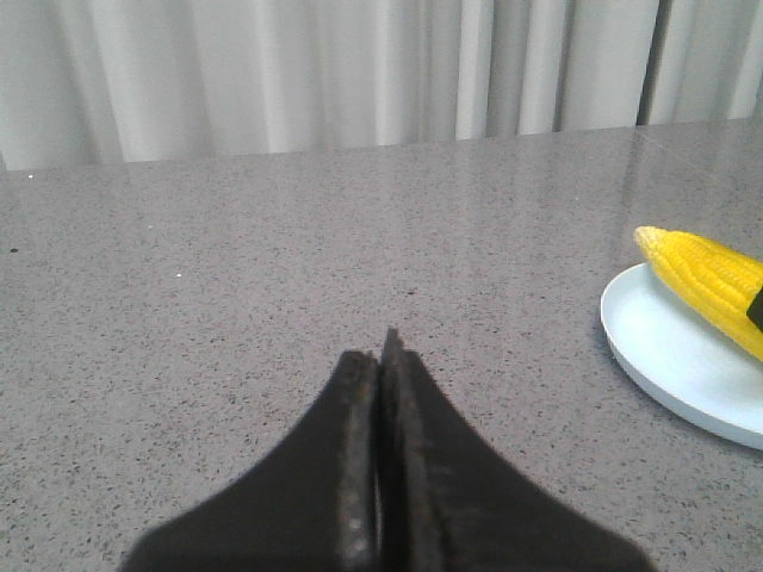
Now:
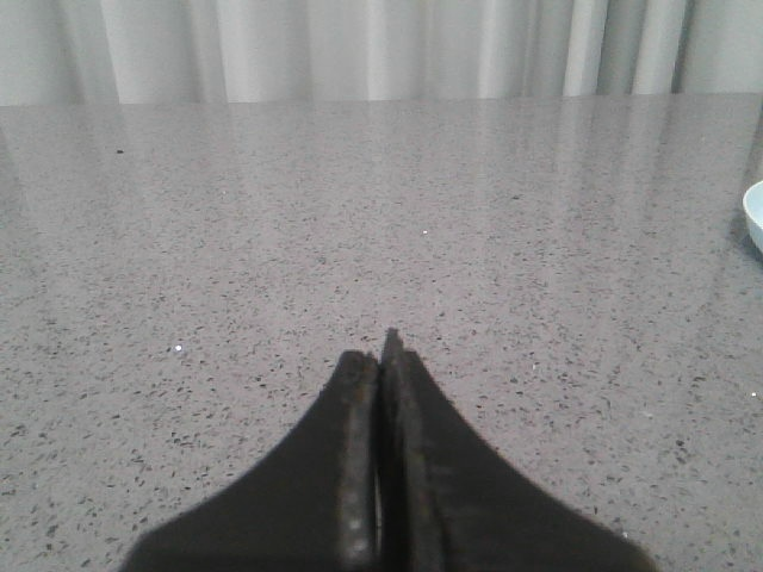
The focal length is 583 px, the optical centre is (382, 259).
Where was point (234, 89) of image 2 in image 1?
[129, 147]
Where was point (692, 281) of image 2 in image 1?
[556, 396]
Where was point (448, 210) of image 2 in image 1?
[349, 314]
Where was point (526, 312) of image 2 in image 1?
hidden
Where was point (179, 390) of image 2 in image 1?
out of view
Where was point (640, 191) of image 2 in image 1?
[519, 275]
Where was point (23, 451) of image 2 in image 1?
out of view
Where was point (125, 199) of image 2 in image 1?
[25, 322]
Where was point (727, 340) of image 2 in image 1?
[581, 468]
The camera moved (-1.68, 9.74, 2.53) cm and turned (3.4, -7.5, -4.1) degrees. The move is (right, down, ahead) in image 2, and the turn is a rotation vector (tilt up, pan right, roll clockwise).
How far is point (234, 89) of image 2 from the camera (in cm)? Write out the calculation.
Same point in image 1: (129, 147)
Lens distortion: small
With the camera's turn undone = (129, 147) rotated by (-3.4, 7.5, 4.1) degrees = (224, 173)
Shift in y = 173 − 89 = 84 px
Pixels from centre = 173 − 259 = -86 px
Depth = (focal length × move down − pixels from centre × move ahead) ÷ shift = (583 × 9.74 − (-86) × 2.53) ÷ 84 = (5678.42 − (-217.58)) ÷ 84 = 5896 ÷ 84 = 70.2 cm
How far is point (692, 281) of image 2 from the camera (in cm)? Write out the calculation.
Same point in image 1: (556, 396)
Lens distortion: small
With the camera's turn undone = (556, 396) rotated by (-3.4, 7.5, 4.1) degrees = (634, 457)
Shift in y = 457 − 281 = 176 px
Pixels from centre = 457 − 259 = 198 px
Depth = (focal length × move down − pixels from centre × move ahead) ÷ shift = (583 × 9.74 − 198 × 2.53) ÷ 176 = (5678.42 − 500.94) ÷ 176 = 5177.48 ÷ 176 = 29.4 cm
